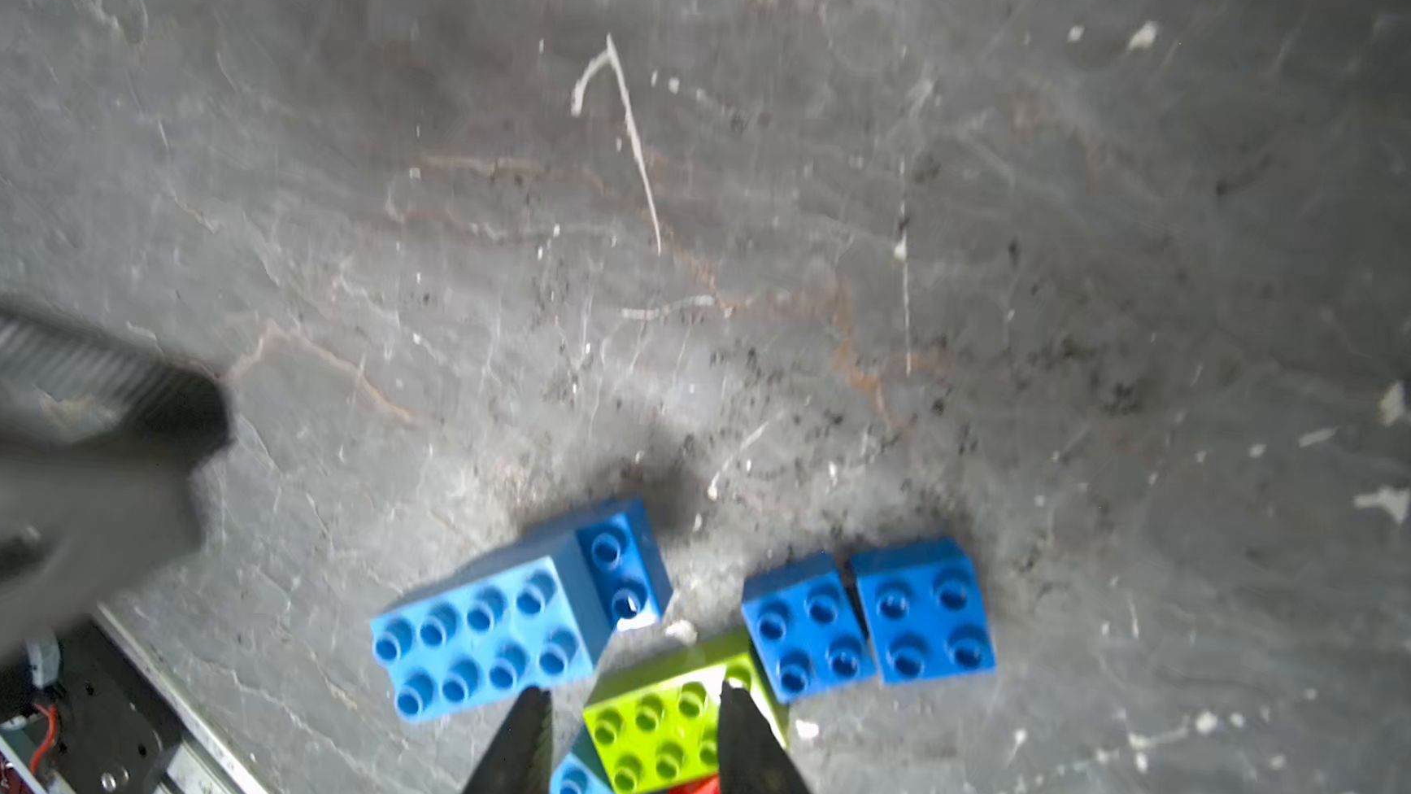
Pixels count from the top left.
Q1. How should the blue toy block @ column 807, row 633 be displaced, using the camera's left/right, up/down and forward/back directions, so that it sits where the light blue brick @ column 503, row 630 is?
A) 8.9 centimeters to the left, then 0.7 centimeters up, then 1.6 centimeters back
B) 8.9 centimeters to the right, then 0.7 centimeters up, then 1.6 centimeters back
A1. A

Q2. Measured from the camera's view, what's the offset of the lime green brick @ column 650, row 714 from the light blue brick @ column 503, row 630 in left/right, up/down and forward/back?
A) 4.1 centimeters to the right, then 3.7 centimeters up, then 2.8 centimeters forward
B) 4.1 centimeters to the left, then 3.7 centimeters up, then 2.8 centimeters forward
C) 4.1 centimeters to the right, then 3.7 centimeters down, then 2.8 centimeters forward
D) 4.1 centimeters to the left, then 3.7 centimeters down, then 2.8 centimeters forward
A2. C

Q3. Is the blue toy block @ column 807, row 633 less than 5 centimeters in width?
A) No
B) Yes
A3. B

